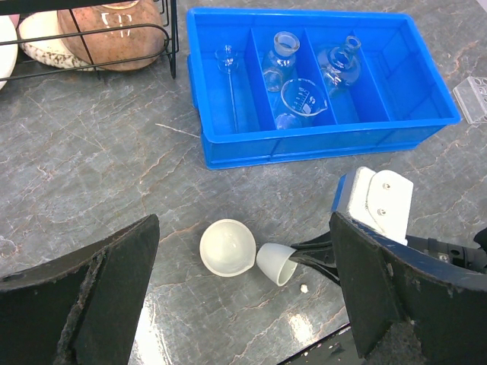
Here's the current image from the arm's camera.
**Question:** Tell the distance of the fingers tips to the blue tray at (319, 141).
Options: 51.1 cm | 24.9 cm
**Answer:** 24.9 cm

